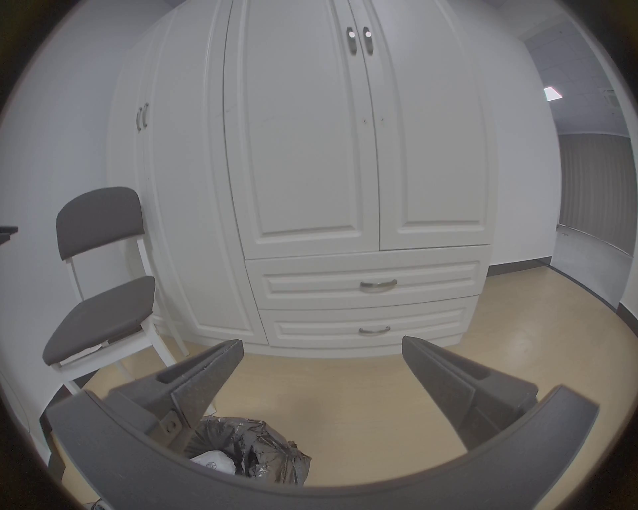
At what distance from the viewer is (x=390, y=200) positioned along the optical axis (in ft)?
1.351

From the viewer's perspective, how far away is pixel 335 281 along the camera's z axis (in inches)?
19.60

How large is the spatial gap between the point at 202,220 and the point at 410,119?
2.157 feet

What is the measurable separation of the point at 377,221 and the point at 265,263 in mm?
338

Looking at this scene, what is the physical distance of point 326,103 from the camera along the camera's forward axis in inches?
13.39

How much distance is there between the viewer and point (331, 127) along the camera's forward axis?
36.3cm

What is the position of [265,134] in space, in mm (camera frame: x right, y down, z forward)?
(-138, -313, 379)

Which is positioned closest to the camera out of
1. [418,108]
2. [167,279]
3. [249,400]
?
[418,108]

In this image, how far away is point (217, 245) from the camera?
498 mm

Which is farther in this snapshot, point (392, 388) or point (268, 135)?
point (392, 388)

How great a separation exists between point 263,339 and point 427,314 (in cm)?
61.2

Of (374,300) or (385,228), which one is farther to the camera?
(374,300)

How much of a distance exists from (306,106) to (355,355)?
32.68 inches

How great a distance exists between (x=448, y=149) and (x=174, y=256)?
3.125 ft

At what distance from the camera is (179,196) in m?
0.452

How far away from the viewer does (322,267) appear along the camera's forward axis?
1.598ft

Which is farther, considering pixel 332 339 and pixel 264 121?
pixel 332 339

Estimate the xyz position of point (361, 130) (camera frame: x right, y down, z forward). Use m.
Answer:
(0.103, -0.304, 0.359)

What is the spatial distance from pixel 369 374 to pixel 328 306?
316 millimetres

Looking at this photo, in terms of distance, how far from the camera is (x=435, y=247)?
439 mm

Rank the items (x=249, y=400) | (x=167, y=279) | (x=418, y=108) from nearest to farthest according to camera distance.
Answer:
(x=418, y=108) < (x=249, y=400) < (x=167, y=279)

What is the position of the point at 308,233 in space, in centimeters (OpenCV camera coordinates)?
(-2.7, -5.8, 46.3)

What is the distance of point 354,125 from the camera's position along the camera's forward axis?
35.6 cm
